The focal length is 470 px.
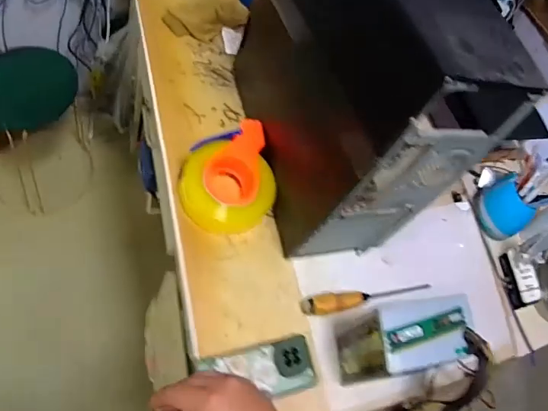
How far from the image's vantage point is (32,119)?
1.072 metres

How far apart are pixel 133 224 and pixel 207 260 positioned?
839 mm

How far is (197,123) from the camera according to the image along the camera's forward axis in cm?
76.3

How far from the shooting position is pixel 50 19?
118.5 centimetres

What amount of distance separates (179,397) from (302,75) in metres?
0.428

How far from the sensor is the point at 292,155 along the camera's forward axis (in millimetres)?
659

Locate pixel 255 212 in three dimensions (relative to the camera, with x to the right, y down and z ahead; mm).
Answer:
(-28, 10, 709)

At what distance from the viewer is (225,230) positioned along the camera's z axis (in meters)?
0.689

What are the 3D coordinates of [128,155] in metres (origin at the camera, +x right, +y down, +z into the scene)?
(-0.485, -0.168, 1.509)

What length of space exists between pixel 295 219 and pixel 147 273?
820 mm

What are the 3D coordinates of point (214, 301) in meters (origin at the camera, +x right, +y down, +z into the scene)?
(-0.080, 0.132, 0.635)

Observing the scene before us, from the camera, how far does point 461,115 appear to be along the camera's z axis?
2.772 ft

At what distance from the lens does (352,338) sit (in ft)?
2.020

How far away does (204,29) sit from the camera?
837 mm

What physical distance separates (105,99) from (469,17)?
3.343ft

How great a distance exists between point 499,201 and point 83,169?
1213 millimetres

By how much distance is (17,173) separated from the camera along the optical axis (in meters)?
1.305
